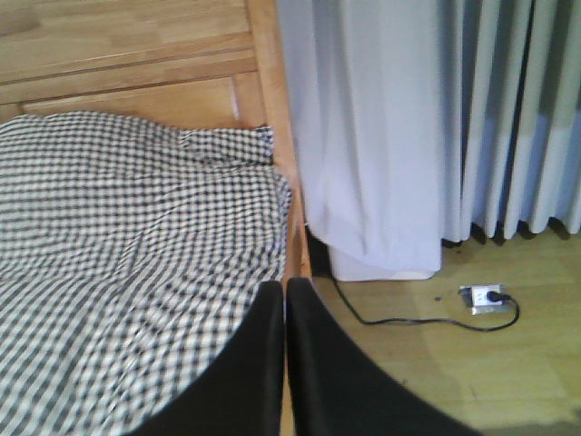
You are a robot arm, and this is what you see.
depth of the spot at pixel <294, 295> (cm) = 10.6
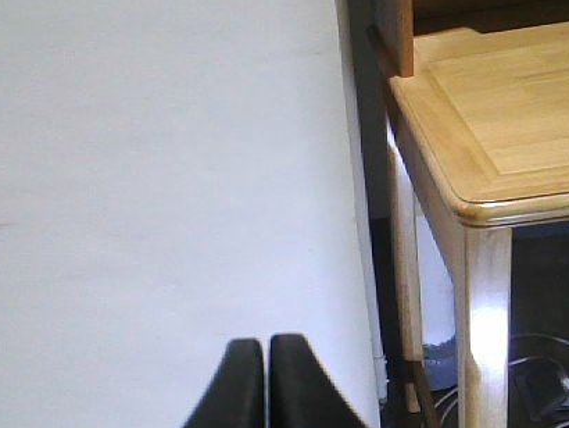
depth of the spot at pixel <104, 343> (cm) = 97.7
